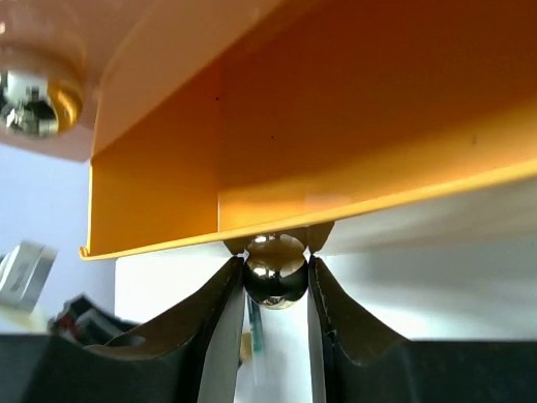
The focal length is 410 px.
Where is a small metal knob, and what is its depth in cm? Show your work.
Position in the image: (29, 91)
Opposite edges: (18, 134), (42, 54)
Span in the image = sqrt((42 - 18)^2 + (134 - 54)^2) = 84 px
True span ≈ 2.1 cm
Distance = focal length * true span / span in the image = 410 * 2.1 / 84 = 10.2 cm
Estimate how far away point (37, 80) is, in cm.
9.6
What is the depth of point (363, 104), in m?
0.171
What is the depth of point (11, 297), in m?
0.259
